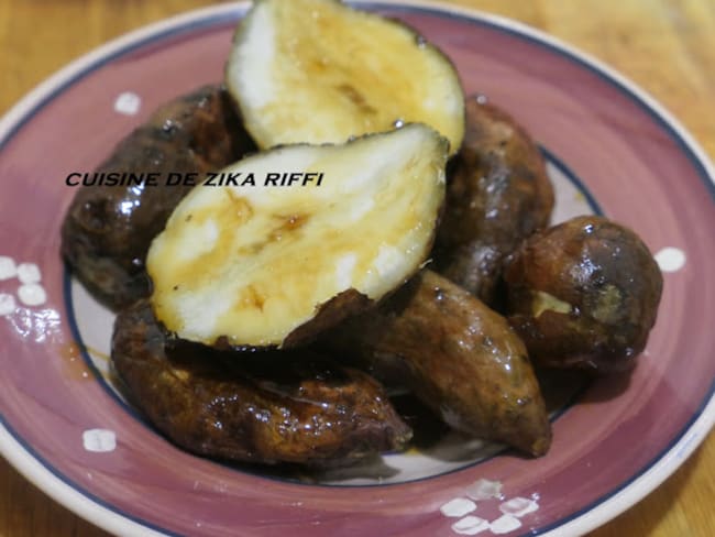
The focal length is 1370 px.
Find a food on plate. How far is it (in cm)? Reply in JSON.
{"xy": [298, 239], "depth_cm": 43.8}
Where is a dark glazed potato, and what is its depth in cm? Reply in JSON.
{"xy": [251, 399], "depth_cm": 43.3}
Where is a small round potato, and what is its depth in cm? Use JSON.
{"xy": [584, 295], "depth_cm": 44.7}
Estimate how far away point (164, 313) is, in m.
0.44
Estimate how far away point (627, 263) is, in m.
0.45
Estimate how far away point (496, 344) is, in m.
0.44
